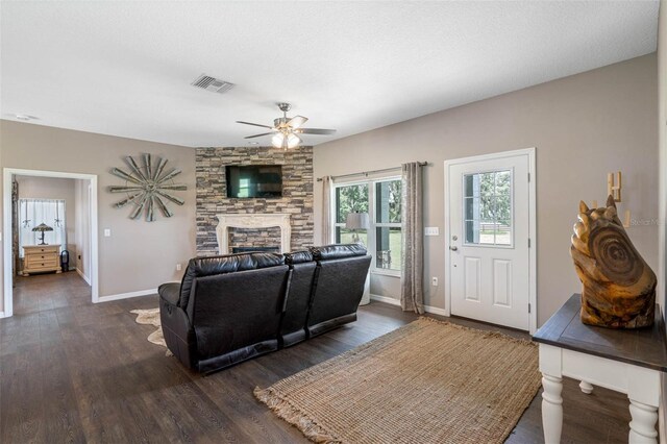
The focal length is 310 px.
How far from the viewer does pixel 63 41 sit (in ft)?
8.19

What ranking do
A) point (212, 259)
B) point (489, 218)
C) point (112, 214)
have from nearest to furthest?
point (212, 259)
point (489, 218)
point (112, 214)

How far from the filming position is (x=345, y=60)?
2.87 meters

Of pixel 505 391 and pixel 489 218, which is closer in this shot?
pixel 505 391

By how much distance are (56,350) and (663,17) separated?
557cm

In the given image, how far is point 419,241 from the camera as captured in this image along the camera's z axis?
4.40 m

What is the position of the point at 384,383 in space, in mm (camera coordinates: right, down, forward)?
(399, 1271, 2465)

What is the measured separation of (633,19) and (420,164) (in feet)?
7.93

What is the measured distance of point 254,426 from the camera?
1.99 m

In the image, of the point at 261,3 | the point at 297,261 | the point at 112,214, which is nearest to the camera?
the point at 261,3

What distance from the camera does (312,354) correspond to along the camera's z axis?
118 inches

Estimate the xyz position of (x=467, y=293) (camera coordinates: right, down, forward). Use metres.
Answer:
(1.72, 0.92, 4.02)

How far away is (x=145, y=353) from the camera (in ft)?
10.1

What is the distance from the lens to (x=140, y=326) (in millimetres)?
3896

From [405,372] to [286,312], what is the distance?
47.8 inches

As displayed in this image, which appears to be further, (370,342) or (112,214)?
(112,214)

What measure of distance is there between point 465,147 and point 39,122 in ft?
19.7

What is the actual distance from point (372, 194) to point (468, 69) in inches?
98.6

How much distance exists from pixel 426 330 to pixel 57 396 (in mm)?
3395

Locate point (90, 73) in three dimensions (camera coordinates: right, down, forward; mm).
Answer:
(-2375, -1450, 3047)

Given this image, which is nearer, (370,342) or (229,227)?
(370,342)

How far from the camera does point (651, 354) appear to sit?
4.11 feet

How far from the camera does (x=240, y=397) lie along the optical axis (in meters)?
2.31
